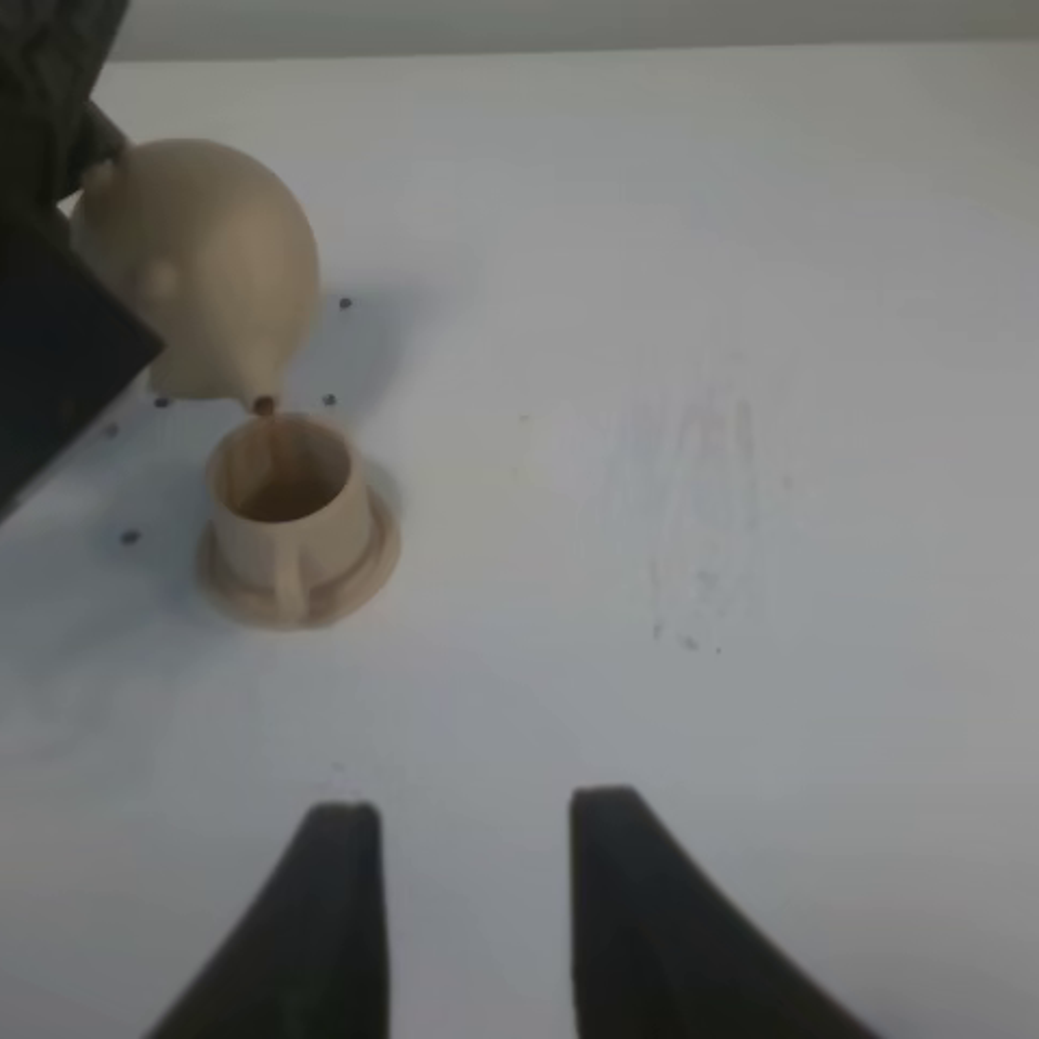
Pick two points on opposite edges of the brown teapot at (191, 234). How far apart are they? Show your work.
Physical size ≈ 7.7 cm
Endpoints: (143, 146), (278, 393)
Apparent size = √((278 − 143)² + (393 − 146)²) = 281 px
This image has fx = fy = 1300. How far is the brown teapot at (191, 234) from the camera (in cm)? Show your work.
Distance = focal length × physical size ÷ apparent size = 1300 × 7.7 ÷ 281 = 35.6 cm
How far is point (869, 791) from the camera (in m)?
0.387
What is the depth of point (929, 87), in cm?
65.2
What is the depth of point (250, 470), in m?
0.443
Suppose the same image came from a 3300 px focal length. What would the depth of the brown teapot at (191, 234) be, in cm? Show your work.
Distance = focal length × physical size ÷ apparent size = 3300 × 7.7 ÷ 281 = 90.4 cm
